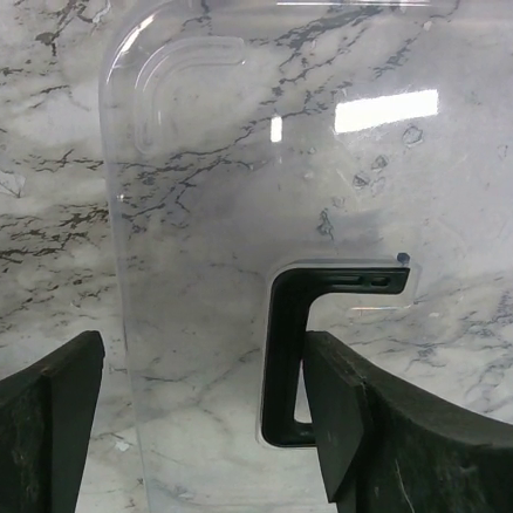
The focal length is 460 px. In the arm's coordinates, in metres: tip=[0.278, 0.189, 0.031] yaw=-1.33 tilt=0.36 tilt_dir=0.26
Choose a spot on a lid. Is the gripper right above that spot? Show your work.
Lid: at (282, 134)
Spot straight below the gripper: (203, 310)
Offset right in the picture ≈ 0.024 m
Offset up in the picture ≈ 0.061 m
Picture right, in the arm's axes = (cos(yaw), sin(yaw)) = (cos(-1.33), sin(-1.33)) = (0.238, -0.971)
Picture up, in the arm's axes = (-sin(yaw), cos(yaw)) = (0.971, 0.238)
Move = offset right × picture right + offset up × picture up = 0.024 × (0.238, -0.971) + 0.061 × (0.971, 0.238) = (0.065, -0.009) m
Target = tip + move = (0.278, 0.189) + (0.065, -0.009) = (0.343, 0.180) m
Distance to move = √(0.065² + (-0.009)²) = 0.066 m
Lined up (within 0.02 m)? 0.066 ≥ 0.02, so no
